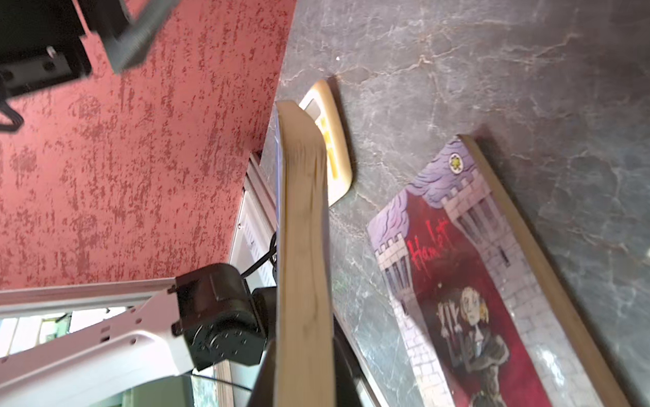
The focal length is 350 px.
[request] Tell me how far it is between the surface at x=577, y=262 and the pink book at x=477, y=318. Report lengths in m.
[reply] 0.067 m
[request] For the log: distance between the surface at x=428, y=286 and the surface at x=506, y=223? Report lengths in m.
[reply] 0.081 m
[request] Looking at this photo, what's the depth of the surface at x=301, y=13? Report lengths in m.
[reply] 0.461 m
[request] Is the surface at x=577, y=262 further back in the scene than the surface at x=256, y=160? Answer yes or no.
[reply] No
